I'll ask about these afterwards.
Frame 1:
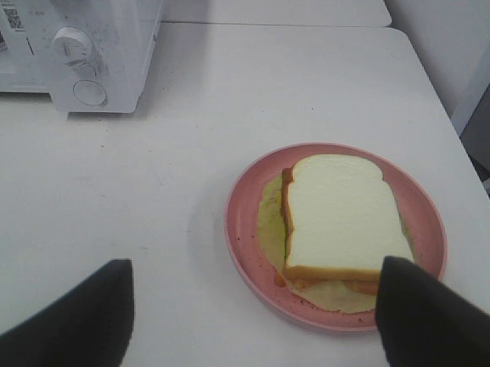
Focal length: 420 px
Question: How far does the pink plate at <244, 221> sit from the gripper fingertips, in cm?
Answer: 30.2 cm

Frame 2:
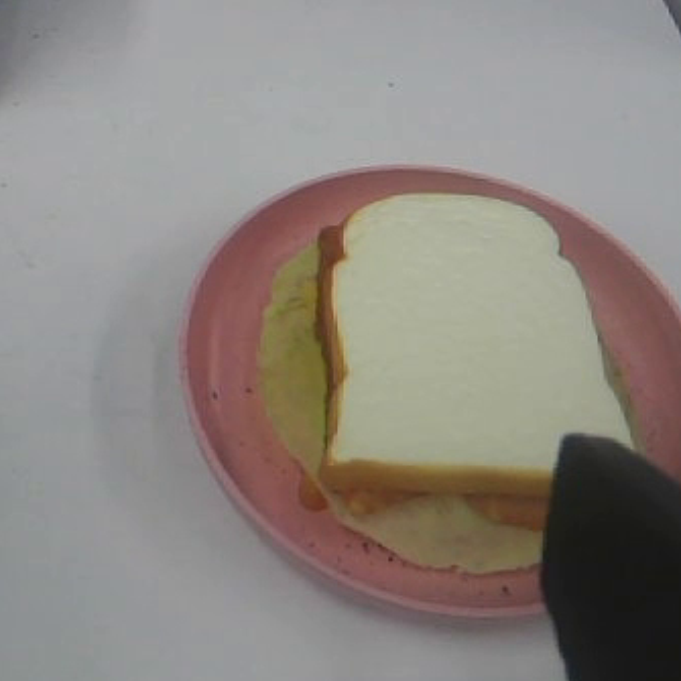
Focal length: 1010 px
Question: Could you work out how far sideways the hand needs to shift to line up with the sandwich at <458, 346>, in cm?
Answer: 8.0 cm right

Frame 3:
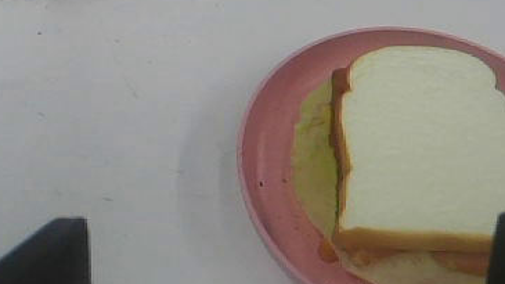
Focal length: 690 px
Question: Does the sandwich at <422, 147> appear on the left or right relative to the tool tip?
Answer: right

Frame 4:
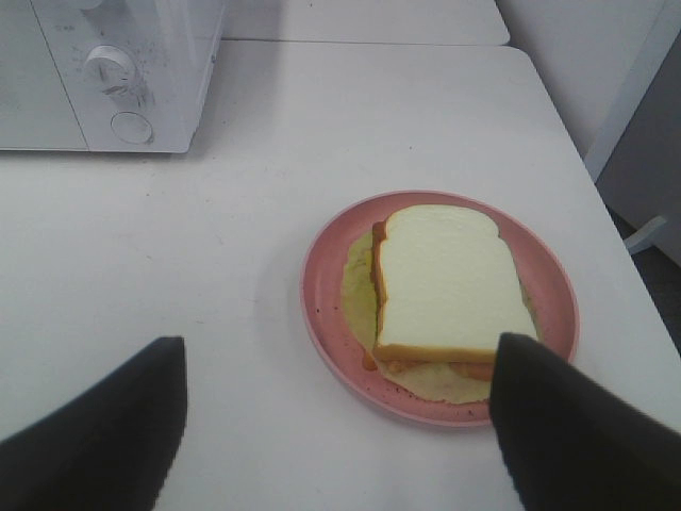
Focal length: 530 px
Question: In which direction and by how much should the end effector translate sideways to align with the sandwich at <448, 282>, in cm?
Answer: 8.2 cm right

